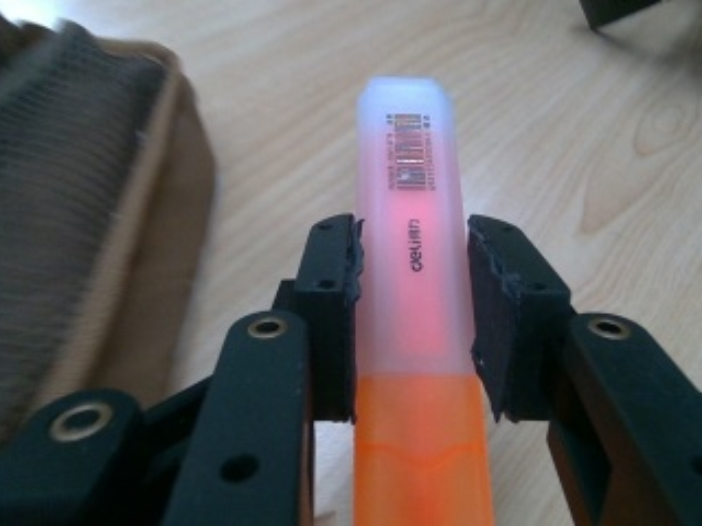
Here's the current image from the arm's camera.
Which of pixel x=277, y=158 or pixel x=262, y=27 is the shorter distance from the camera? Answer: Pixel x=277, y=158.
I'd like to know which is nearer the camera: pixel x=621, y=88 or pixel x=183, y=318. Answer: Pixel x=183, y=318.
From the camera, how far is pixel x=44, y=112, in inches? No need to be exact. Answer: About 6 inches.
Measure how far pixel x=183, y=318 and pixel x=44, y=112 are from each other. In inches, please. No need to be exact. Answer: About 3 inches.
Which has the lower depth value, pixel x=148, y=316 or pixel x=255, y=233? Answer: Pixel x=148, y=316.
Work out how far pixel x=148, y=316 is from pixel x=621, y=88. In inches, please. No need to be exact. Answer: About 9 inches.
